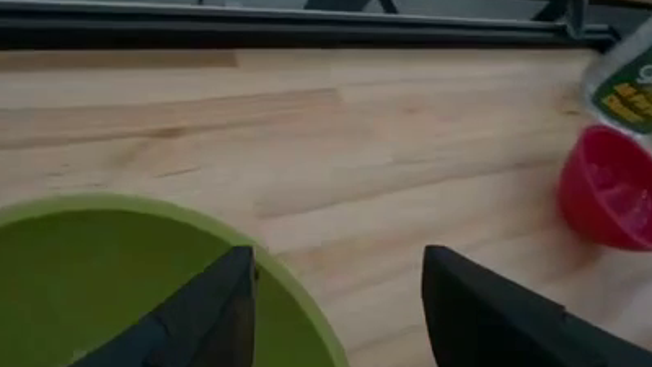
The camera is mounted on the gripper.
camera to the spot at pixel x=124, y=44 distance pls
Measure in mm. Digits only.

335

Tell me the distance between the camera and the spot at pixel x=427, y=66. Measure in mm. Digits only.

484

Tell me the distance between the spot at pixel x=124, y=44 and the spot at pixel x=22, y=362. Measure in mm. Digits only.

205

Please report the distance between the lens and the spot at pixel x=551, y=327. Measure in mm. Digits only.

72

